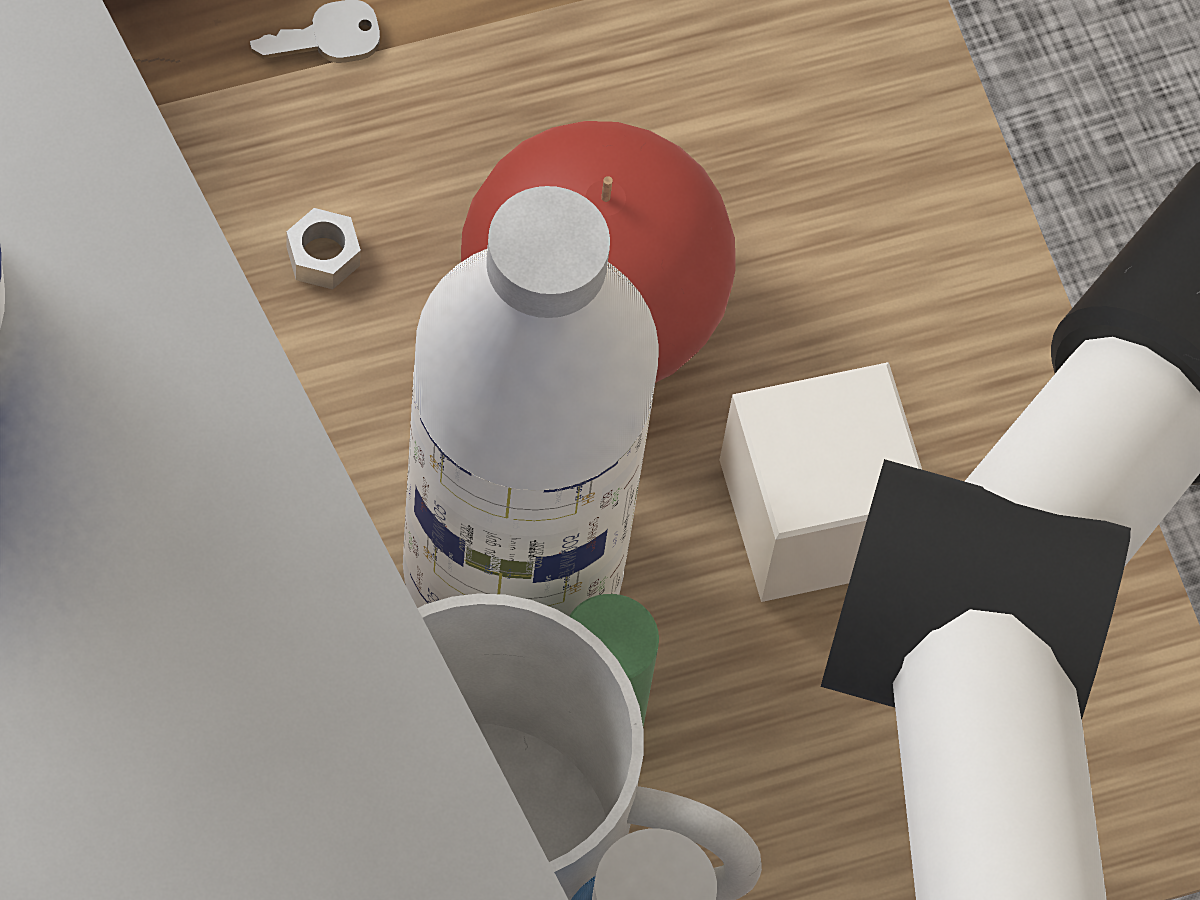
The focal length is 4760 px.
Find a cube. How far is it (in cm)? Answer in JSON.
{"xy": [811, 473], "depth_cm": 131.7}
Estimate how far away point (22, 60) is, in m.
1.014
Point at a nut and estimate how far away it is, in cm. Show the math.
Pixel: (323, 229)
Opposite edges: (312, 209), (334, 287)
Apparent size = √((334 − 312)² + (287 − 209)²) = 81 px
True size ≈ 2.4 cm
Distance from the camera = focal length × true size / apparent size = 4760 × 2.4 / 81 = 141.0 cm
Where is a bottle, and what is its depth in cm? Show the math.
Pixel: (529, 413)
Opposite edges: (412, 392), (651, 406)
Apparent size = √((651 − 412)² + (406 − 392)²) = 239 px
True size ≈ 6.2 cm
Distance from the camera = focal length × true size / apparent size = 4760 × 6.2 / 239 = 123.5 cm
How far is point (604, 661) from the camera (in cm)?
124.3
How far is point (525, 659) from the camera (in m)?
1.278
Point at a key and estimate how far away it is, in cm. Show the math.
Pixel: (327, 34)
Opposite edges: (251, 46), (377, 25)
Apparent size = √((377 − 251)² + (46 − 25)²) = 128 px
True size ≈ 3.9 cm
Distance from the camera = focal length × true size / apparent size = 4760 × 3.9 / 128 = 145.0 cm
